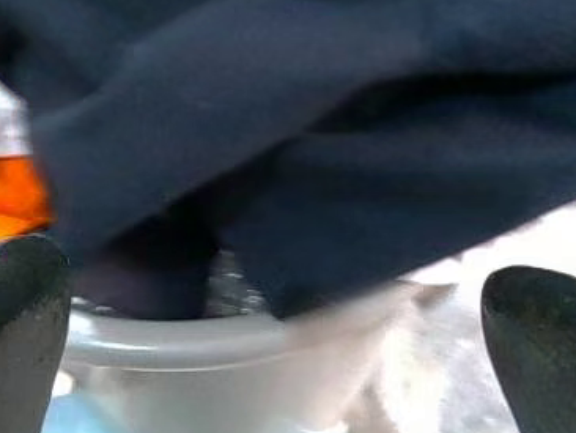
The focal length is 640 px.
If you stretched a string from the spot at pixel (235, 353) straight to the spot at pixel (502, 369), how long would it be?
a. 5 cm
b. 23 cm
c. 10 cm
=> c.
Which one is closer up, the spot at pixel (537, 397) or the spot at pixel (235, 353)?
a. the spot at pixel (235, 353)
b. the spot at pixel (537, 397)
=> b.
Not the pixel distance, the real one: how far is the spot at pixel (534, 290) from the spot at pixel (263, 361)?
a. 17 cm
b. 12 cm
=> b.
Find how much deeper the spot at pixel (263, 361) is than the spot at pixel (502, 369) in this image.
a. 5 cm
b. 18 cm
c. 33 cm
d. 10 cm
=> d.
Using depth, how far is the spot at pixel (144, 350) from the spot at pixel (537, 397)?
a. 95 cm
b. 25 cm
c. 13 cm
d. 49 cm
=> c.
